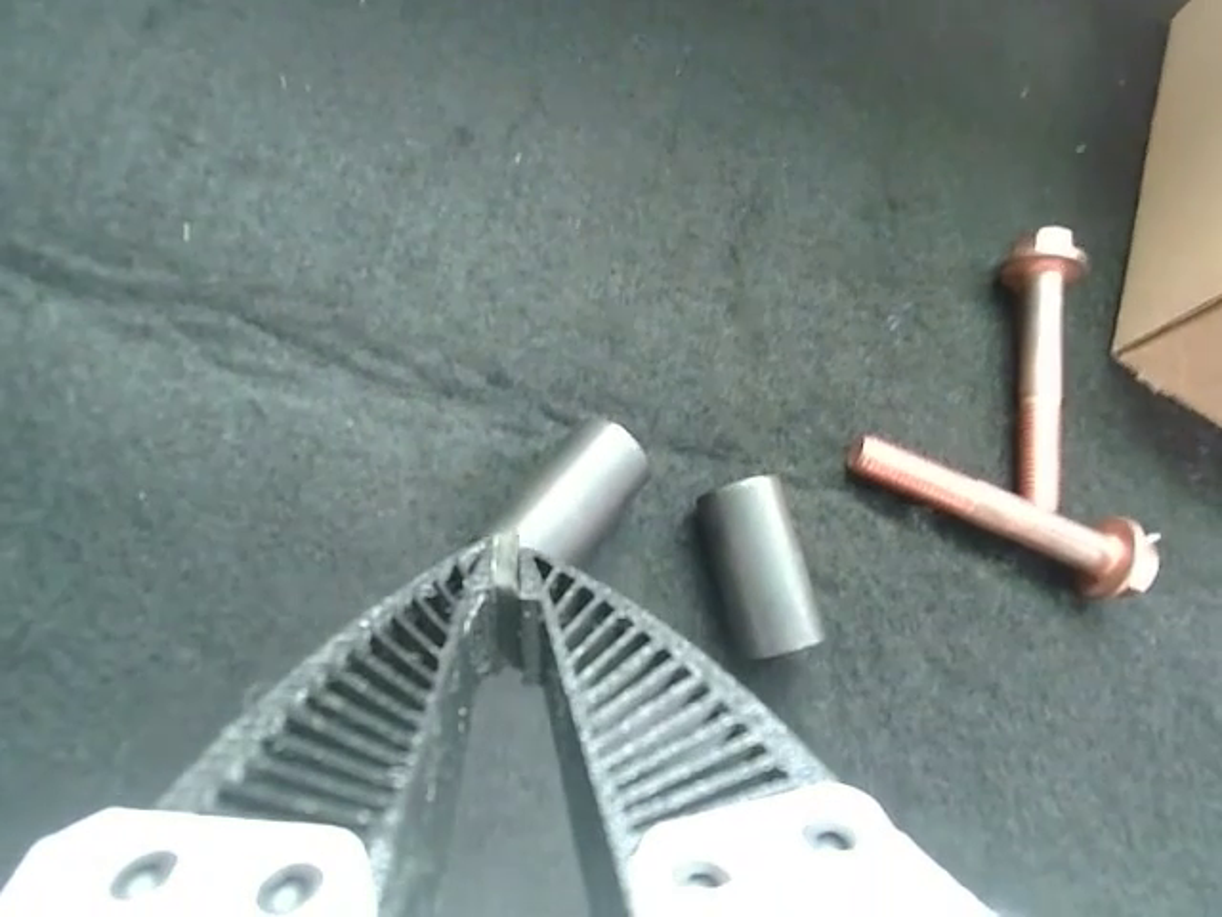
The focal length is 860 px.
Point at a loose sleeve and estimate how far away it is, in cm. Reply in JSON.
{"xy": [579, 490], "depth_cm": 15.2}
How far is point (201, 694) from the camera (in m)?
0.14
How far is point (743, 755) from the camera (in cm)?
9.0
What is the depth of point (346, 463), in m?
0.16
